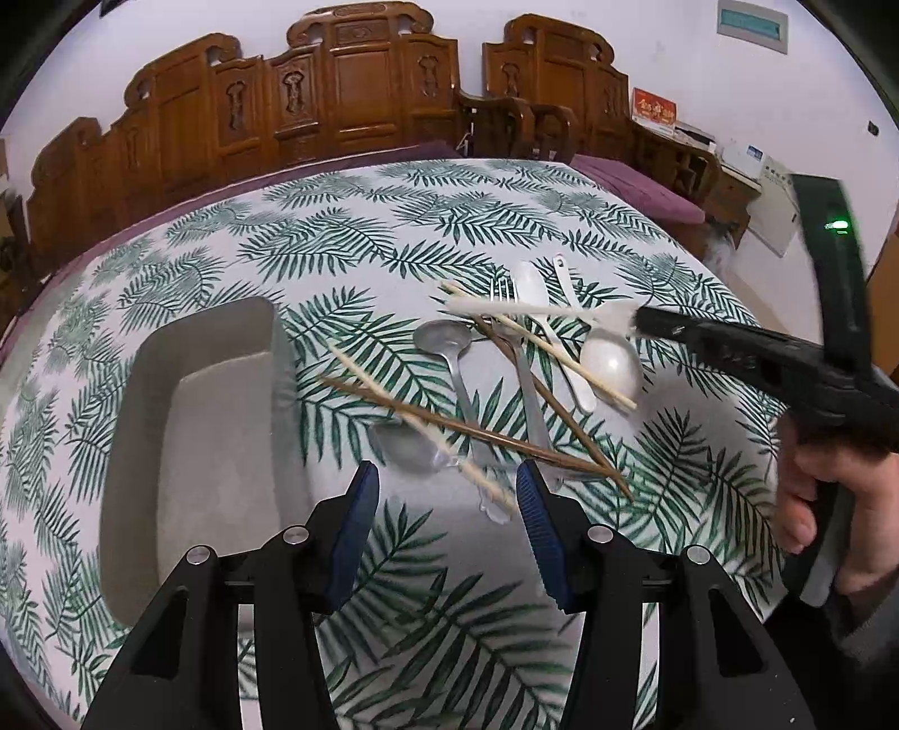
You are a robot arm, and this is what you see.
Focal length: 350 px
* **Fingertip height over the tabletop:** 6 centimetres.
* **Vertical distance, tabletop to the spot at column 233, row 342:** 2 centimetres.
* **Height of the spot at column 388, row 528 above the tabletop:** 0 centimetres.
